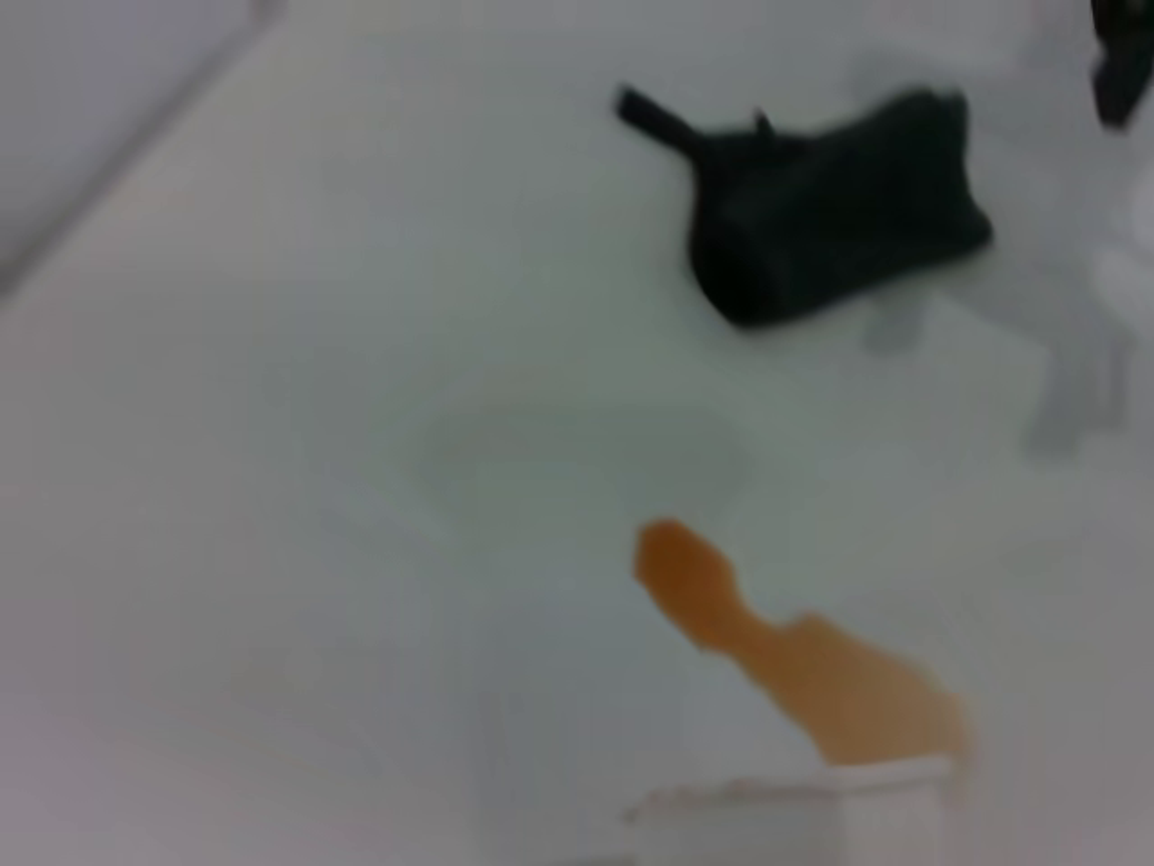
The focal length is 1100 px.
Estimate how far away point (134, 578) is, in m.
0.318
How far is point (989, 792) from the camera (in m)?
0.285
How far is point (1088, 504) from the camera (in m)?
0.346
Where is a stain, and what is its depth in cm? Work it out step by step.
Position in the image: (868, 704)
Endpoints: (636, 572), (937, 753)
Size in the image = sqrt((937 - 636)**2 + (753 - 572)**2) = 351 px
True size ~ 9.4 cm
Distance from the camera = focal length * true size / size in the image = 1100 * 9.4 / 351 = 29.5 cm
